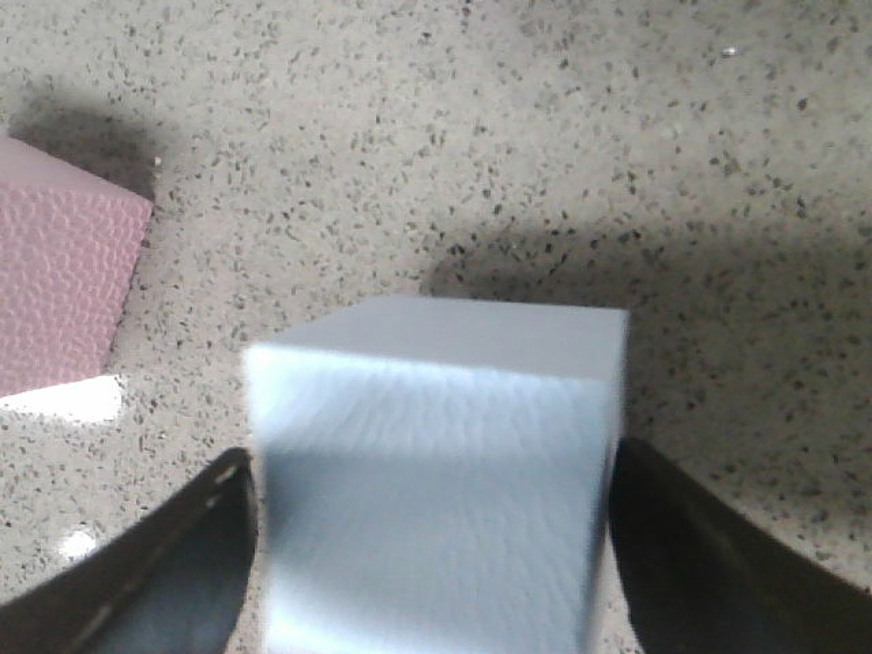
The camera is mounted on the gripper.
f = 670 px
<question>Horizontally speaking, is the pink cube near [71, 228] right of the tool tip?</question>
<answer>No.</answer>
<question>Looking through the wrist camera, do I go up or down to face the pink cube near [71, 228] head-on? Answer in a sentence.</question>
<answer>Aiming the end effector at the pink cube near [71, 228] requires, in the camera image, a move up.</answer>
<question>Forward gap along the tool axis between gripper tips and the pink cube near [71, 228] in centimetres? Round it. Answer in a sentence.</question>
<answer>The along-axis distance from the fingertips to the pink cube near [71, 228] works out to 8 cm.</answer>
